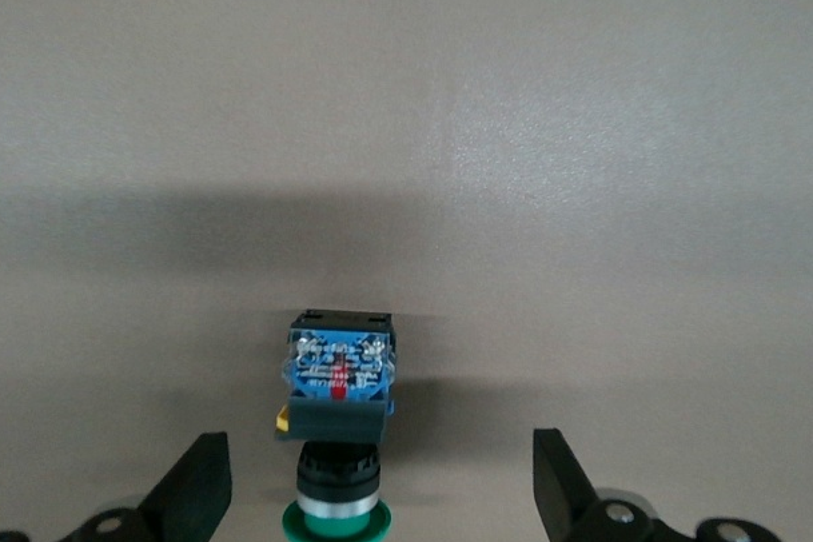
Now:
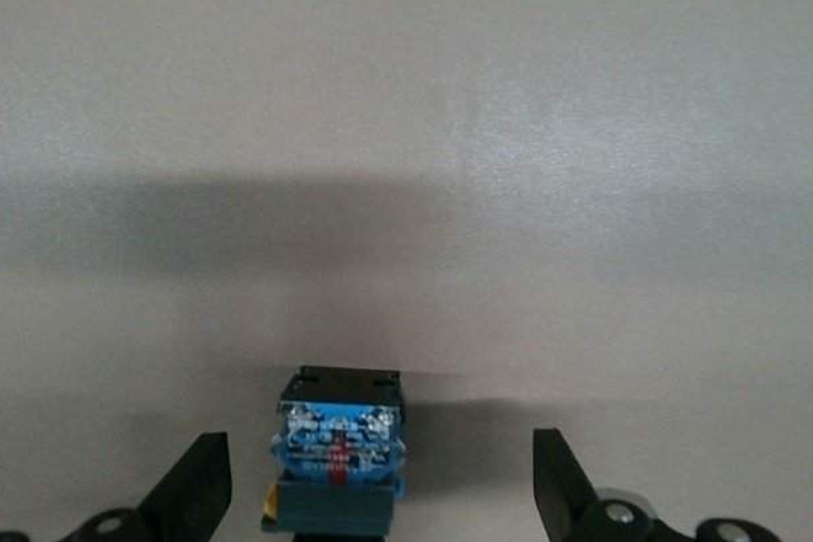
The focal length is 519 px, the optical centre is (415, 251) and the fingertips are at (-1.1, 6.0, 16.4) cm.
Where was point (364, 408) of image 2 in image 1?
[360, 335]
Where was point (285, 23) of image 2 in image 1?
[292, 23]
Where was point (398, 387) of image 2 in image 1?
[389, 324]
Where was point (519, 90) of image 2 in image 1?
[502, 90]
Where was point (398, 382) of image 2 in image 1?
[389, 321]
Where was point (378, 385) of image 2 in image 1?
[372, 321]
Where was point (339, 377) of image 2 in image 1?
[340, 315]
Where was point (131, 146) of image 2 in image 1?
[160, 154]
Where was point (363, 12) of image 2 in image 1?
[358, 14]
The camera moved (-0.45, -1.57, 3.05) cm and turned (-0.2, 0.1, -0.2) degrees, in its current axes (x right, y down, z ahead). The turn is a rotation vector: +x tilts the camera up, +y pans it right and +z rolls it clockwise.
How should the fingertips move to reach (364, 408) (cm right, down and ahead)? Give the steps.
In image 1: (360, 335)
Lens distortion: small
Without the rotation = (360, 335) rotated by (0.2, -0.1, 0.2) degrees = (359, 333)
Parallax in y = 333 - 408 = -75 px
Pixels from centre = 333 - 251 = 82 px
Depth = (focal length * move down - pixels from centre * move ahead) / parallax = (519 * (-1.57) - 82 * 3.05) / (-75) = (-814.83 - 250.1) / (-75) = -1064.93 / (-75) = 14.2 cm
Right of the camera = (x - centre x) * depth / focal length = (364 - 415) * 14.2 / 519 = -1.4 cm
Down from the camera = (y - centre y) * depth / focal length = (408 - 251) * 14.2 / 519 = 4.3 cm
Offset = (right, down, depth) - fingertips = (-1.4, 4.3, 14.2) - (-1.1, 6.0, 16.4) = (-0.3, -1.7, -2.2) cm
Is that point where the fingertips would close? no
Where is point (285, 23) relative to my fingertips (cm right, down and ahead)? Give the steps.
In image 1: (292, 23)
Lens distortion: small
Without the rotation = (292, 23) rotated by (0.2, -0.1, 0.2) degrees = (292, 20)
Parallax in x = 292 - 285 = 7 px, too small to triangulate
Estimated depth ~ 15.1 cm
Right of the camera = (x - centre x) * depth / focal length = (285 - 415) * 15.1 / 519 = -3.8 cm
Down from the camera = (y - centre y) * depth / focal length = (23 - 251) * 15.1 / 519 = -6.6 cm
Offset = (right, down, depth) - fingertips = (-3.8, -6.6, 15.1) - (-1.1, 6.0, 16.4) = (-2.7, -12.6, -1.3) cm
Is that point where the fingertips would close? no
